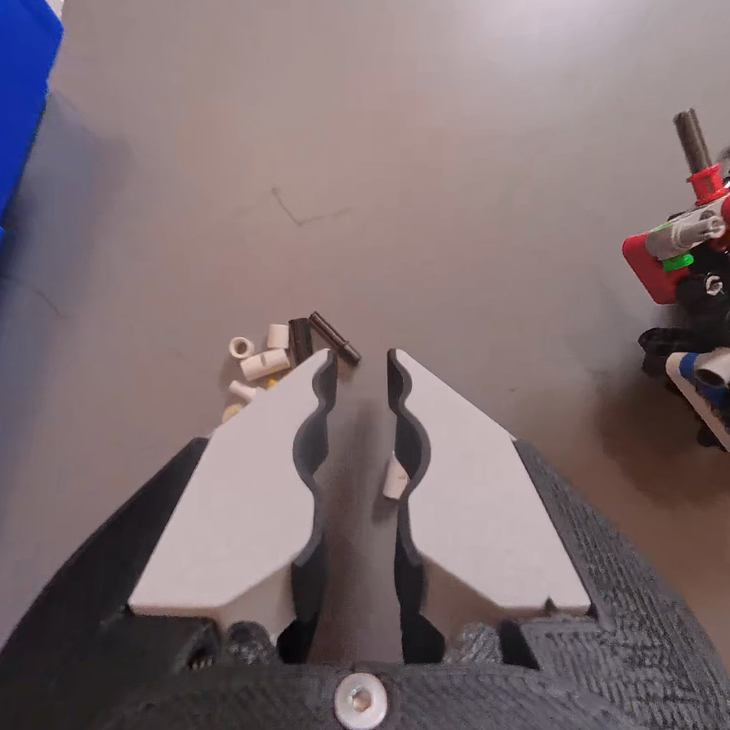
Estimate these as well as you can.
point [394, 43] camera distance (meters): 0.172
point [546, 164] camera distance (meters): 0.173
point [444, 388] camera distance (meters): 0.113
point [327, 250] camera distance (meters): 0.167
